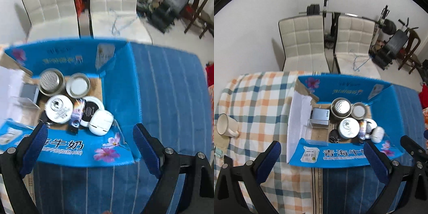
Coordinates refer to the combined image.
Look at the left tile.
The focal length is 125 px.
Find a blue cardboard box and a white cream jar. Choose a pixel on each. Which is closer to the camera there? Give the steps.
Blue cardboard box: at (70, 150), depth ≈ 22.1 cm
White cream jar: at (59, 109), depth ≈ 28.6 cm
Depths: 22.1 < 28.6
Closer to the camera: blue cardboard box
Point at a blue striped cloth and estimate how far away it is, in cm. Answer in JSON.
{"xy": [168, 95], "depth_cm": 32.0}
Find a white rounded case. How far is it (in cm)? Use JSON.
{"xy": [101, 120], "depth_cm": 25.0}
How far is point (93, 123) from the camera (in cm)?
25.0
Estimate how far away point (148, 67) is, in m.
0.350
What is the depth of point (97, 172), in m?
0.266
